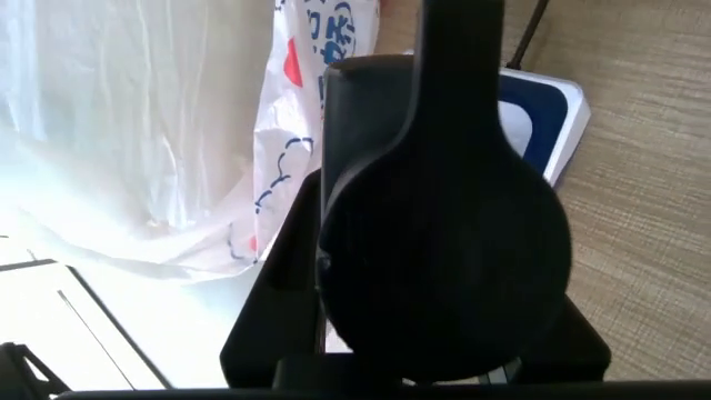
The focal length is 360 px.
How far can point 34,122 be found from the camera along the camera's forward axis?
0.776 ft

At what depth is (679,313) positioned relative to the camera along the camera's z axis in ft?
0.583

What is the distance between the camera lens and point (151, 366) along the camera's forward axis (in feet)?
5.948

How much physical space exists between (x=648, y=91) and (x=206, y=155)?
337 mm

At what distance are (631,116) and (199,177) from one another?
0.339 m

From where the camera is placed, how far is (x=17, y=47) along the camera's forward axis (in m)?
0.226

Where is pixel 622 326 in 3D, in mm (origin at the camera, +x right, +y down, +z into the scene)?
(141, 67, 190)

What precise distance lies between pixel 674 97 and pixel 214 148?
0.337 metres

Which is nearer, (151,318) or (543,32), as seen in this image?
(543,32)

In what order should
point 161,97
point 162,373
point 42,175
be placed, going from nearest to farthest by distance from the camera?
point 42,175, point 161,97, point 162,373

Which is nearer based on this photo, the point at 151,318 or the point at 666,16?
the point at 666,16

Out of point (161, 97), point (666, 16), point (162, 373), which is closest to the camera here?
point (666, 16)

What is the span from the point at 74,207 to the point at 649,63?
35.4 cm

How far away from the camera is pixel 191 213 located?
346 millimetres

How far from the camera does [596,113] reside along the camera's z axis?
19.7 centimetres

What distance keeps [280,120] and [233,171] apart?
0.493 ft

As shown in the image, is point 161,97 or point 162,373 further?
point 162,373

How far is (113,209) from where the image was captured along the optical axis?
0.873 feet

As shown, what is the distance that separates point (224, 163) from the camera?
0.349 m

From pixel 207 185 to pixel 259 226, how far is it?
0.157 meters

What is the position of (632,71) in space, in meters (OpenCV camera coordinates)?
(0.145, -0.066, 0.188)

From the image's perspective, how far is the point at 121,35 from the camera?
0.270 meters

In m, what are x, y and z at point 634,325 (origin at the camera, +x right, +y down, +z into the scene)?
(0.145, 0.066, 0.187)
